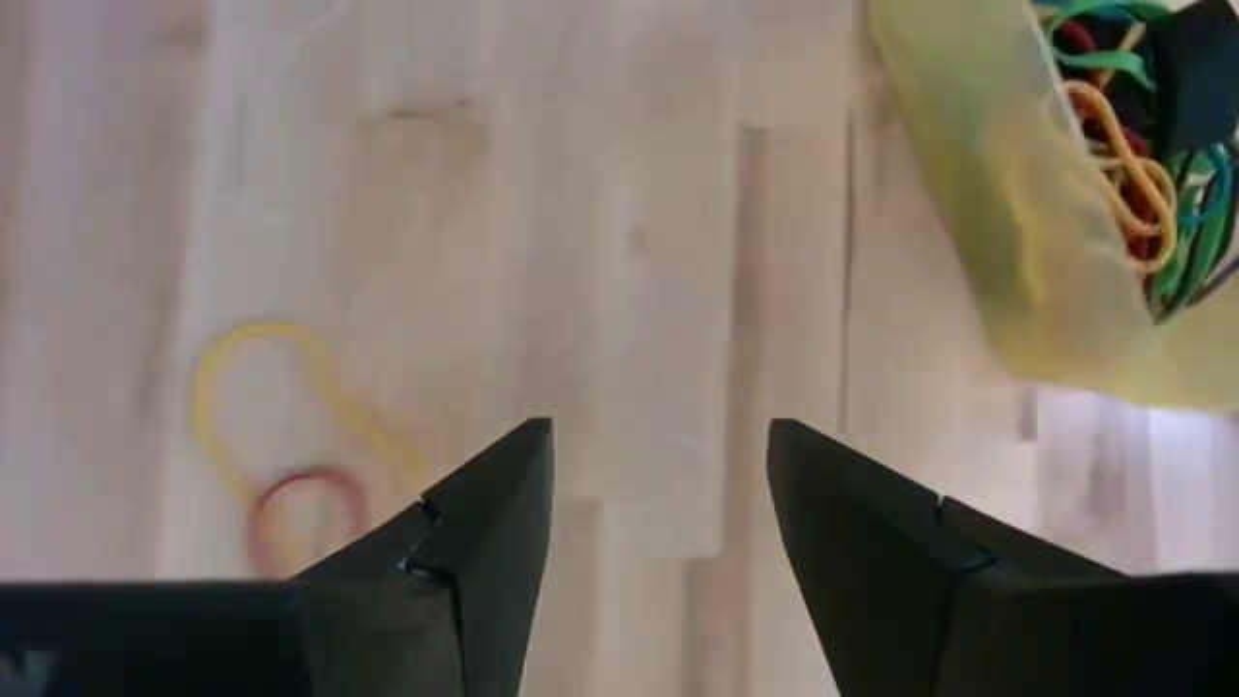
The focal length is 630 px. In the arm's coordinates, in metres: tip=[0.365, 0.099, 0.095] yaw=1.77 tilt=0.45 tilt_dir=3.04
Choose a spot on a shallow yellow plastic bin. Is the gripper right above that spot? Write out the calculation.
Shallow yellow plastic bin: at (961, 47)
Spot straight below the gripper: (601, 421)
Offset right in the picture ≈ 0.111 m
Offset up in the picture ≈ 0.121 m
Picture right, in the arm's axes = (cos(yaw), sin(yaw)) = (cos(1.77), sin(1.77)) = (-0.198, 0.980)
Picture up, in the arm's axes = (-sin(yaw), cos(yaw)) = (-0.980, -0.198)
Move = offset right × picture right + offset up × picture up = 0.111 × (-0.198, 0.980) + 0.121 × (-0.980, -0.198) = (-0.141, 0.085) m
New position = tip + move = (0.365, 0.099) + (-0.141, 0.085) = (0.224, 0.184) m
Distance to move = √((-0.141)² + 0.085²) = 0.165 m
Lined up (within 0.02 m)? 0.165 ≥ 0.02, so no
